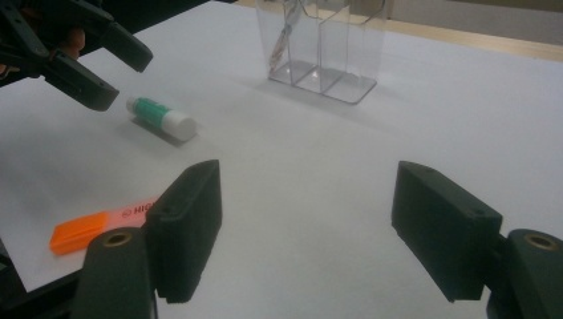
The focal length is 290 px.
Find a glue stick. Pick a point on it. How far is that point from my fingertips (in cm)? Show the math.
Where the fingertips would meet: pixel (303, 176), depth ≈ 11.2 cm
Glue stick: pixel (169, 120), depth ≈ 29.0 cm
Forward = object depth - fingertip depth = 29.0 - 11.2 = 17.8 cm
Right of the fingertips ≈ -12.1 cm
Down from the fingertips ≈ -4.6 cm
Distance = √(forward² + right² + down²) = √(17.8² + (-12.1)² + (-4.6)²) = 22.0 cm
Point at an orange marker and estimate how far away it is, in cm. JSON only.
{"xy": [77, 230], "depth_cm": 21.5}
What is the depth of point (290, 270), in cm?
19.1
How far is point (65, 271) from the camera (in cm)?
20.7
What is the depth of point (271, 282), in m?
0.187
